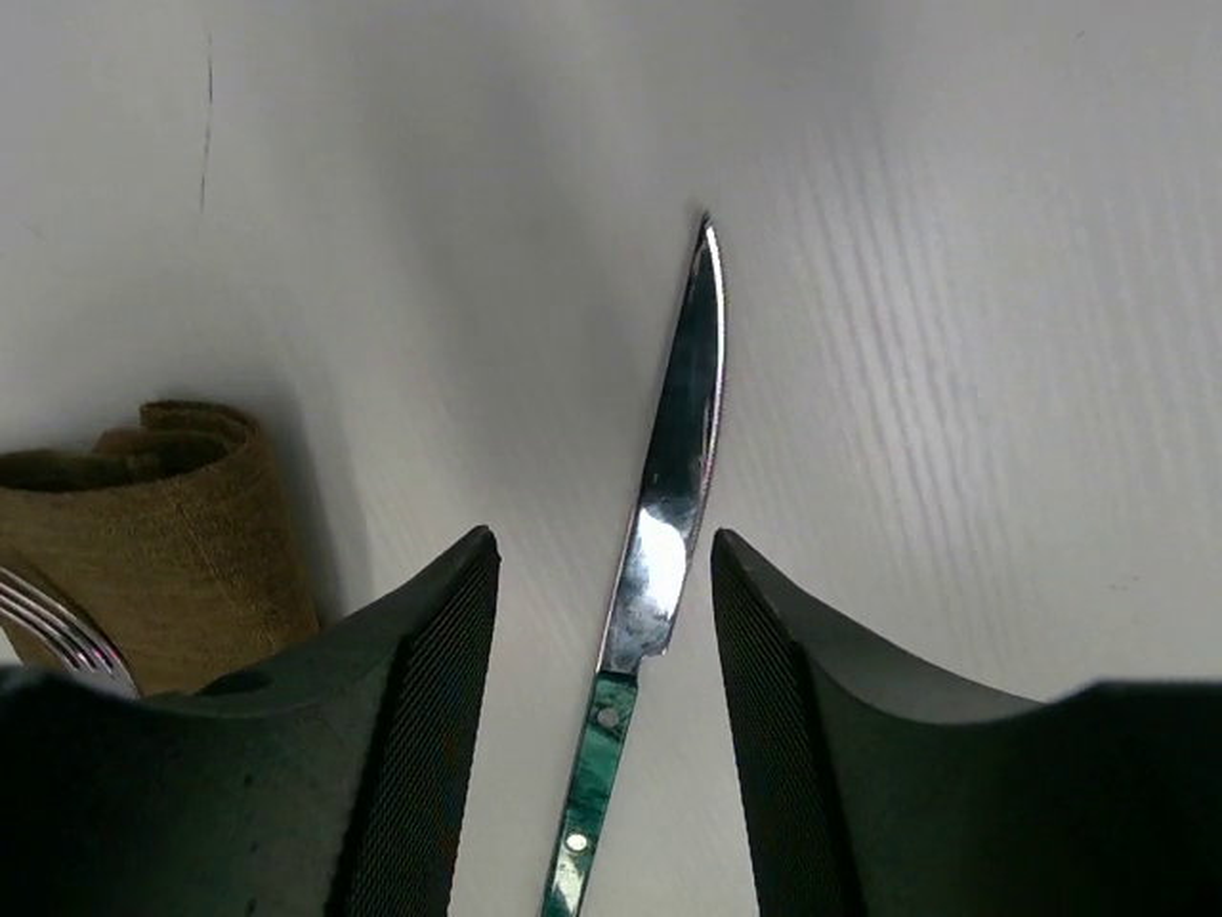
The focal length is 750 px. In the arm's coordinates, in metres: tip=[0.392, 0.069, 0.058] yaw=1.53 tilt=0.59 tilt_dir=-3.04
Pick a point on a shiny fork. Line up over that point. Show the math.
Shiny fork: pixel (73, 640)
Where the gripper would land: (620, 474)
Error right in the picture ≈ -0.149 m
Error up in the picture ≈ -0.048 m
Picture right, in the arm's axes = (cos(yaw), sin(yaw)) = (cos(1.53), sin(1.53)) = (0.041, 0.999)
Picture up, in the arm's axes = (-sin(yaw), cos(yaw)) = (-0.999, 0.041)
Move = error right × picture right + error up × picture up = -0.149 × (0.041, 0.999) + (-0.048) × (-0.999, 0.041) = (0.042, -0.151) m
Goal = tip + move = (0.392, 0.069) + (0.042, -0.151) = (0.434, -0.082) m
Length of the move = √(0.042² + (-0.151)²) = 0.157 m
Lined up before moving (within 0.02 m)? 0.157 ≥ 0.02, so no
